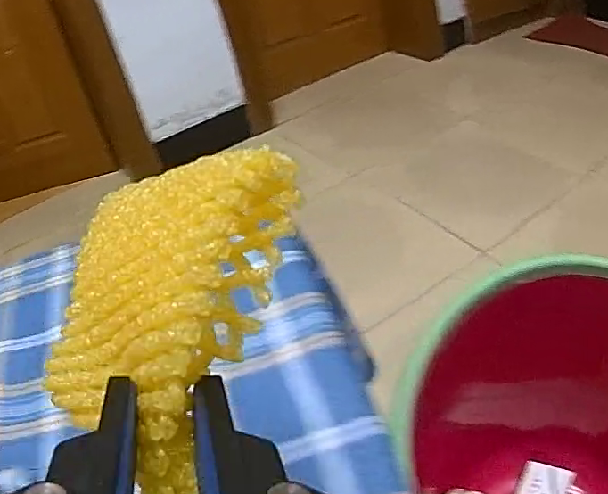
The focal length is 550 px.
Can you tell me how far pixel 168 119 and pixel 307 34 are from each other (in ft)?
2.473

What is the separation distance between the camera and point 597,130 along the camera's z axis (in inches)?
60.56

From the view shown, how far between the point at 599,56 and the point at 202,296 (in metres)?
2.444

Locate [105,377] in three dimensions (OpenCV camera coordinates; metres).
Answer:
(-0.043, 0.030, 0.114)

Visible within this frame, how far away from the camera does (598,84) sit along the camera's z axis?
1.802 meters

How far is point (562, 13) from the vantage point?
2480mm

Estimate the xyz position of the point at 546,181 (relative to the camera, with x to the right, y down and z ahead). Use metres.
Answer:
(0.666, -0.172, 1.377)

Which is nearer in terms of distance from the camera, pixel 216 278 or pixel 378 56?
pixel 216 278

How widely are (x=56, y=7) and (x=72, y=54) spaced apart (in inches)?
6.81

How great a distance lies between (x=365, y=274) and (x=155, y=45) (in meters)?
0.946

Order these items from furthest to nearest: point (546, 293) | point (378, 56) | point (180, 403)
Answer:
point (378, 56), point (546, 293), point (180, 403)

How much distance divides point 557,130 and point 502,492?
1396mm

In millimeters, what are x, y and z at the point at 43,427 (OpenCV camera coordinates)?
(-155, 113, 295)

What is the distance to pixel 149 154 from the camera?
1.695m

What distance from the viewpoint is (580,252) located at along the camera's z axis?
1.142 meters

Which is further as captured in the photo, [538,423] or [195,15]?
[195,15]

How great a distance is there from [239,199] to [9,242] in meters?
1.774

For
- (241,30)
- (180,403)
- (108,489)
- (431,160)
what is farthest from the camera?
(241,30)

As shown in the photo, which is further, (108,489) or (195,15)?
(195,15)

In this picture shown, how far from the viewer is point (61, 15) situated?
4.900ft

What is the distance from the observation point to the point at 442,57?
2.190 m

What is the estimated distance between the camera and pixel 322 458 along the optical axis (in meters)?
0.259

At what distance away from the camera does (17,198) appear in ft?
6.088
